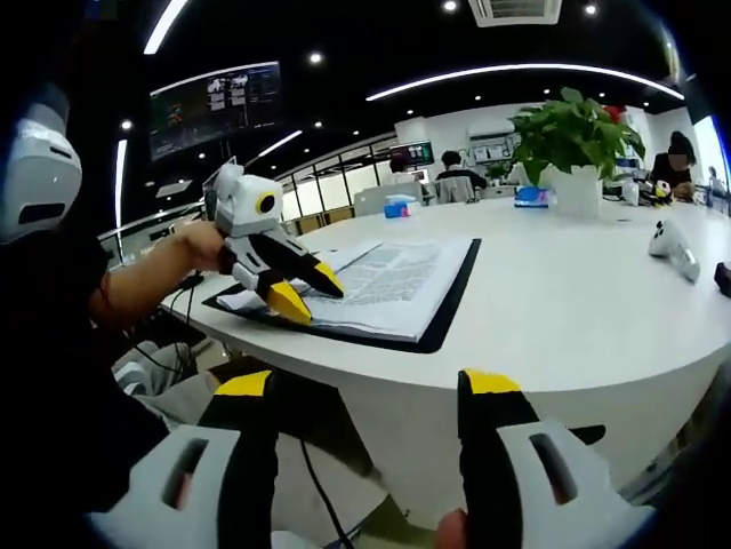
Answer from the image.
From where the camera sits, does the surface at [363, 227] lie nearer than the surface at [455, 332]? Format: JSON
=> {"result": false}
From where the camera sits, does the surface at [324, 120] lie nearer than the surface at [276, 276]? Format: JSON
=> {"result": false}
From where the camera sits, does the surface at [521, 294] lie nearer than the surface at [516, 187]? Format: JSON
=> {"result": true}
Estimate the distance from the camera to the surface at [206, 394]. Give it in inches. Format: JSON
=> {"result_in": 13.0}
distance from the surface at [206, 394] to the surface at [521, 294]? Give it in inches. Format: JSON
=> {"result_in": 20.1}
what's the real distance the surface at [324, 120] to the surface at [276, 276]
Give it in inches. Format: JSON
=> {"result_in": 197.9}
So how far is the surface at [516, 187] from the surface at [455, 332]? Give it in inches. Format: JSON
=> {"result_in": 110.5}
